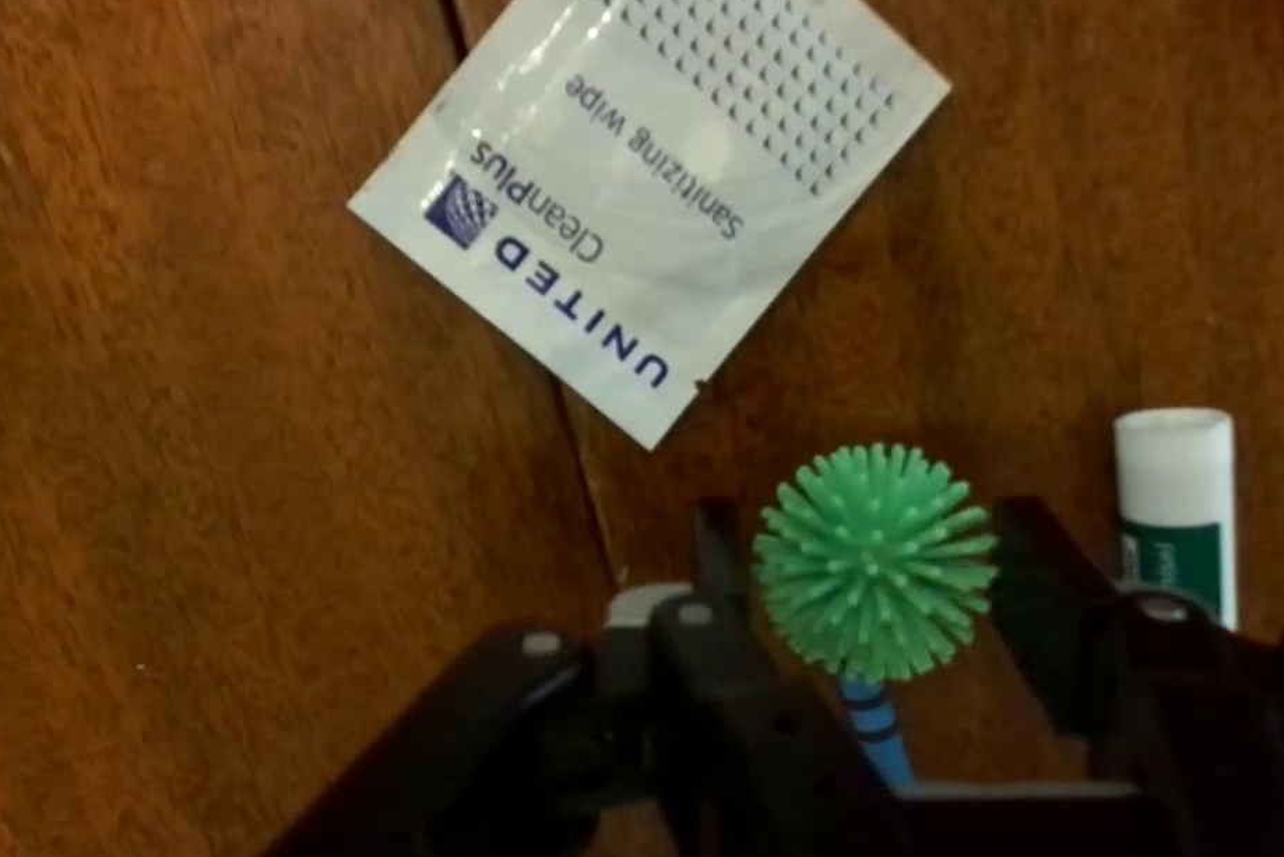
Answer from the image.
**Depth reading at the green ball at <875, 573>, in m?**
Along the camera's viewing axis, the green ball at <875, 573> is 0.160 m out.

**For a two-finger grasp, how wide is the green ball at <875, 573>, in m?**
The true width of the green ball at <875, 573> is 0.037 m.

